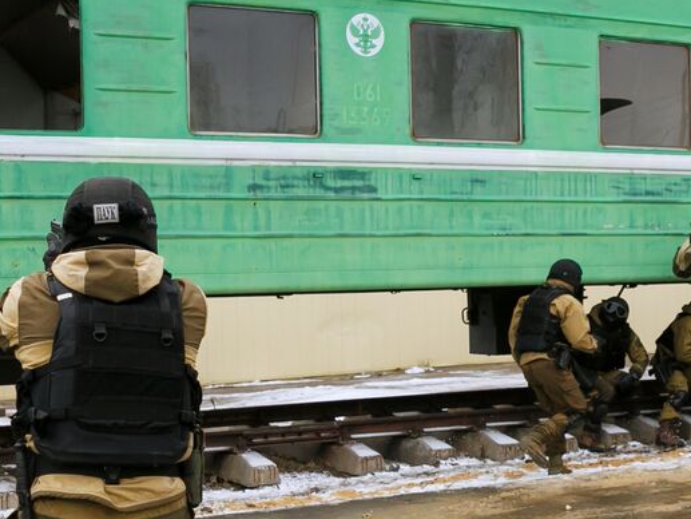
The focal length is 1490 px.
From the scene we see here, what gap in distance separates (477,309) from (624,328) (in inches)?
41.9

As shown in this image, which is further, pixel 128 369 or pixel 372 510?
pixel 372 510

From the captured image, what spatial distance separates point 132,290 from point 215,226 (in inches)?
188

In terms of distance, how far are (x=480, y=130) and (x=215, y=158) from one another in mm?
1841

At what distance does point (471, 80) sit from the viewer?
9481 millimetres

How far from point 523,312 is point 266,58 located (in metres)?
2.27

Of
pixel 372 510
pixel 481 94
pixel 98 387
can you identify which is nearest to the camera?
pixel 98 387

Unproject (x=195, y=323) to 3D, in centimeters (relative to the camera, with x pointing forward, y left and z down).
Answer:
(408, 40, 17)

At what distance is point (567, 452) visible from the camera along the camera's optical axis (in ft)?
33.5

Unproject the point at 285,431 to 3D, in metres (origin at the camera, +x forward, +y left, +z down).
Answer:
(9.54, 0.38, 1.10)

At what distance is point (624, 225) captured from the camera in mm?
9972

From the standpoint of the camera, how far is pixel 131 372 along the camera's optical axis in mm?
3856

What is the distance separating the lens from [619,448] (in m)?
10.3

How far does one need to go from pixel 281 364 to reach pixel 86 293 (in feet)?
48.4

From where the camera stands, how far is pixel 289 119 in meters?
8.95

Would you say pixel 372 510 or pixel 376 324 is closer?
pixel 372 510

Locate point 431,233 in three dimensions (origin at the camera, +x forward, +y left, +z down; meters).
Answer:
(9.30, -0.54, -0.16)

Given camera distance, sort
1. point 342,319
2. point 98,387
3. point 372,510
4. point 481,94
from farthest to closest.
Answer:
point 342,319 > point 481,94 > point 372,510 > point 98,387

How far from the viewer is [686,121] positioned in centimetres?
1025

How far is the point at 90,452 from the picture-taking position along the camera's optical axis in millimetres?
3772

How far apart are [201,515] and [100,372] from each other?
4330 mm

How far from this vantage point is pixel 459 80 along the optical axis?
31.0 feet

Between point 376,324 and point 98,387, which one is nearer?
point 98,387
